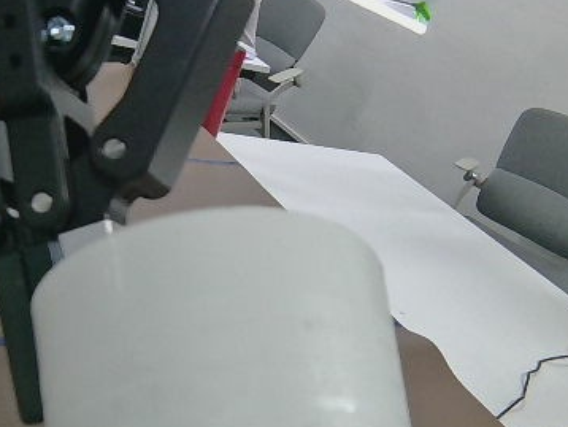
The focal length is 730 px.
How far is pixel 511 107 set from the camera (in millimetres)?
3017

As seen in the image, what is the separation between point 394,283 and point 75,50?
1.09 meters

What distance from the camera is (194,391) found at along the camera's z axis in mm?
121

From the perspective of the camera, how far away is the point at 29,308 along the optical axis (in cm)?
16.1

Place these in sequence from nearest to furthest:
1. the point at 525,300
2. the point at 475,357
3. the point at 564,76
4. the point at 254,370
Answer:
the point at 254,370 < the point at 475,357 < the point at 525,300 < the point at 564,76

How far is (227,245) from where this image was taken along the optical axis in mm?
130

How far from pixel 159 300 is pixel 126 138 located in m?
0.05

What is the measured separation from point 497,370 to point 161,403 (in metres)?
1.04

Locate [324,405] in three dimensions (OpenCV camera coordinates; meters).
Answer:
(0.007, 0.033, 0.126)

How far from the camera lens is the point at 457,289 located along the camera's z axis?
129.4 centimetres

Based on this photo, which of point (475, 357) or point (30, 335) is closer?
point (30, 335)

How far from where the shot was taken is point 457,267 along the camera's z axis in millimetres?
1384

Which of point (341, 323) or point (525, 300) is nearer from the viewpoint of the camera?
point (341, 323)

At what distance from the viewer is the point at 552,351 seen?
121.2 cm

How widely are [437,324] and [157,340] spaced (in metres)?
1.06

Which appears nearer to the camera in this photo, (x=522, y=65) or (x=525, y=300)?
(x=525, y=300)

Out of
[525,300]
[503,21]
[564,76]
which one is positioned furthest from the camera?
[503,21]

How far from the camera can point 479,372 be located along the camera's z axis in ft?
3.49

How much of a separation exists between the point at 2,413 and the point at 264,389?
0.46 metres

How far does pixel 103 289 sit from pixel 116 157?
1.73 inches

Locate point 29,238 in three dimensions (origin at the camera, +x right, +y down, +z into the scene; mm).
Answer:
(-59, 6, 165)

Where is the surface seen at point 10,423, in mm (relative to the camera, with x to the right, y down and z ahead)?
(-197, 151, 510)

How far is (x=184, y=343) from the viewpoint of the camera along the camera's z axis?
123 millimetres
